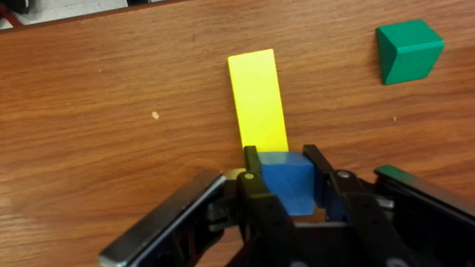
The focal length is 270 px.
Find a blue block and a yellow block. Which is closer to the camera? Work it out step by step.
Blue block: pixel (287, 168), depth ≈ 14.6 cm
Yellow block: pixel (253, 71), depth ≈ 18.0 cm
Comparison: 14.6 < 18.0
Closer to the camera: blue block
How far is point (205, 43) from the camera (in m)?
0.192
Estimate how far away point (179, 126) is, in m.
0.198
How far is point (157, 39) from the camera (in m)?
0.192
